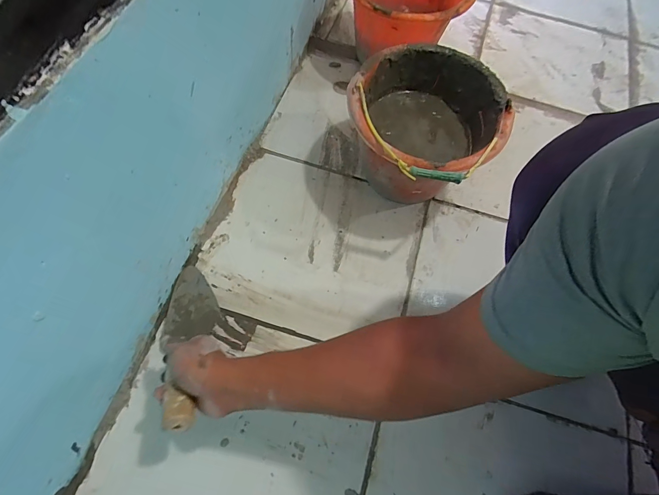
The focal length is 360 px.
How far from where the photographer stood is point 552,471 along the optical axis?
55.7 centimetres

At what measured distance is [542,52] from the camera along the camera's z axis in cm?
99.3

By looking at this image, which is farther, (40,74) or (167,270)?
(167,270)

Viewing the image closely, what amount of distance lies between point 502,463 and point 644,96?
102.9cm

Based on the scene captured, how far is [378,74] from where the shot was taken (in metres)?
0.675

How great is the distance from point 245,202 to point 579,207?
2.001ft

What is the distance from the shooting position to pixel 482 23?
1.045 meters

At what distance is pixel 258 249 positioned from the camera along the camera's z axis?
2.262 feet

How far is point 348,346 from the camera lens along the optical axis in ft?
1.298

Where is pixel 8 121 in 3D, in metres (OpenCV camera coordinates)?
(-0.250, -0.098, 0.279)

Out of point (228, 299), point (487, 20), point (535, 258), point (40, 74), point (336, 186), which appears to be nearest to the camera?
point (535, 258)

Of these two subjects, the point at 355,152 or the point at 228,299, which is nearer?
the point at 228,299

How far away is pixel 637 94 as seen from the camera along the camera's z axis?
0.955m

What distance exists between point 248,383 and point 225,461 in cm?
23.5

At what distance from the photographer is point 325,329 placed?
2.084 feet

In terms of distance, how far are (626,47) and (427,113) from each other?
78.3cm

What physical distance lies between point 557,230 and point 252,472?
1.756 feet

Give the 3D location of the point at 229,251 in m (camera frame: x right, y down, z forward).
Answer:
(-0.190, 0.007, 0.686)

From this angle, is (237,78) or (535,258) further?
(237,78)

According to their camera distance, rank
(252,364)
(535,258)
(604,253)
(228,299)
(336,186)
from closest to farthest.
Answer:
(604,253), (535,258), (252,364), (228,299), (336,186)

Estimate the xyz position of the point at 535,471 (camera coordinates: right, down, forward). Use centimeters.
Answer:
(32.0, 34.7, 55.7)

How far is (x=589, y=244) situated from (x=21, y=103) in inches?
16.81

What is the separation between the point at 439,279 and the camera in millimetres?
685
